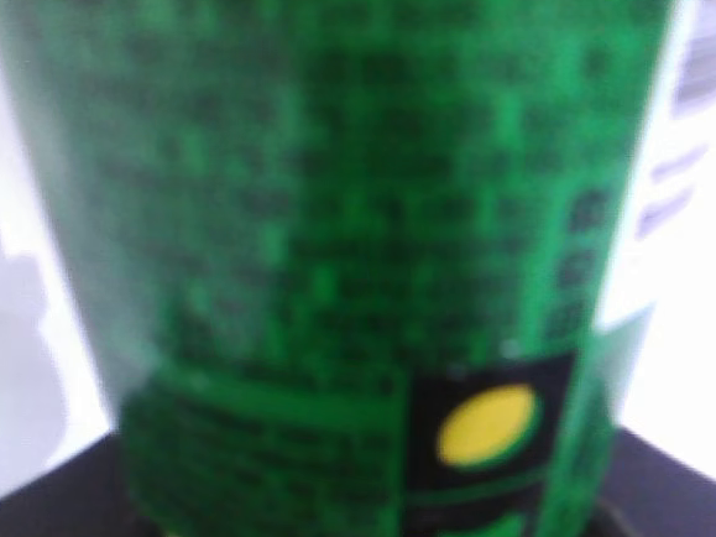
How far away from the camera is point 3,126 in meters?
0.142

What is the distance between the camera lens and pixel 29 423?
15.7 centimetres

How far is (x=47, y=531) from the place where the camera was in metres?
0.063

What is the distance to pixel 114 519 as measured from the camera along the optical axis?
0.066 meters

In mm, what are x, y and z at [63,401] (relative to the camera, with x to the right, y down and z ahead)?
(-80, 36, 169)

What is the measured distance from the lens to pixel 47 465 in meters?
0.164

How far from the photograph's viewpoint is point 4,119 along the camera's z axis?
0.467 feet

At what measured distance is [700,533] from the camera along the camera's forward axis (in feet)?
0.203

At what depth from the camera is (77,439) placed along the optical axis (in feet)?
0.576

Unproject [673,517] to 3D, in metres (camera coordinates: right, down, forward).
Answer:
(0.033, 0.026, 0.064)

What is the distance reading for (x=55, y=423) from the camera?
0.166 metres

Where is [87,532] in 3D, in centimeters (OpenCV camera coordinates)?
(-2.7, 2.6, 6.3)
